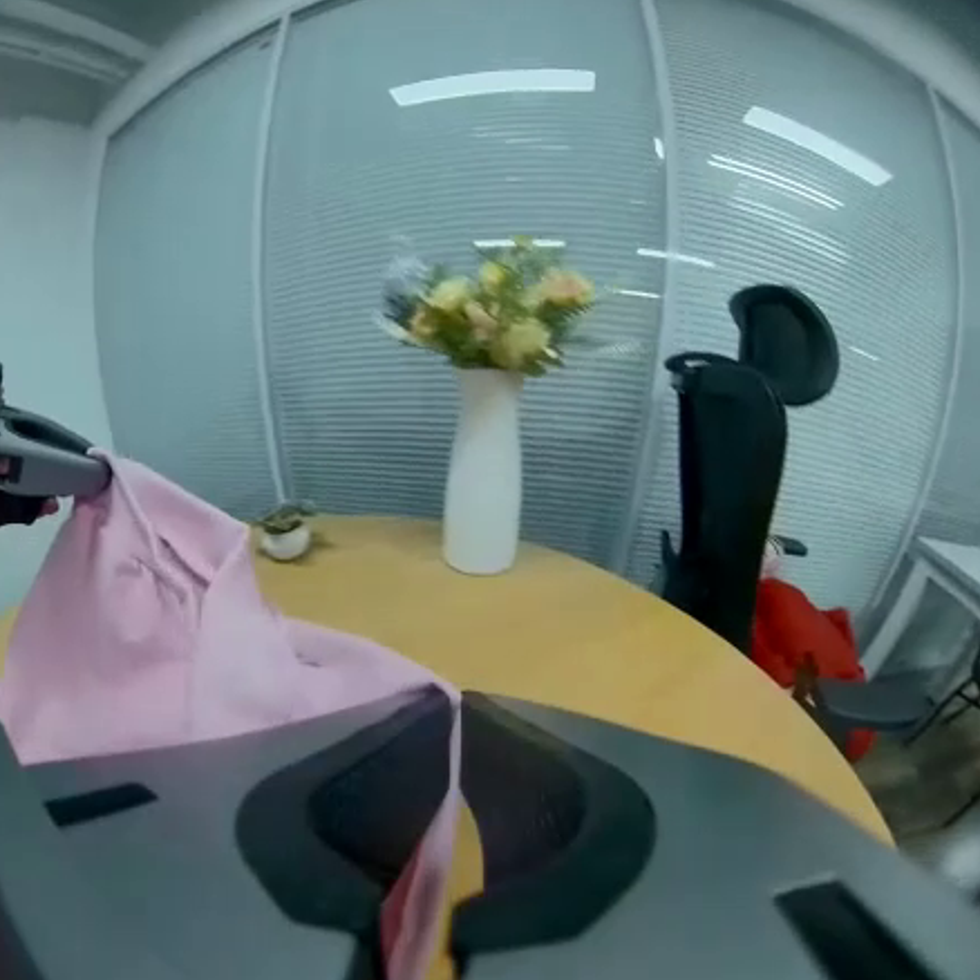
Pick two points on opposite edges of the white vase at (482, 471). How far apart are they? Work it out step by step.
True size: about 7.9 cm
Opposite edges: (451, 471), (520, 472)
Size in pixels = sqrt((520 - 451)^2 + (472 - 471)^2) = 69 px
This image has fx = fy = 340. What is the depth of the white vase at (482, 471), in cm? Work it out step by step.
Depth = focal length * true size / size in pixels = 340 * 7.9 / 69 = 38.9 cm
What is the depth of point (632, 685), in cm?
24.7
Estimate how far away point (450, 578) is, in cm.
39.2
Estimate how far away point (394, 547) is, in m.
0.457
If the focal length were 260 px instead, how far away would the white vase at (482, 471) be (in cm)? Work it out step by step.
Depth = focal length * true size / size in pixels = 260 * 7.9 / 69 = 29.8 cm
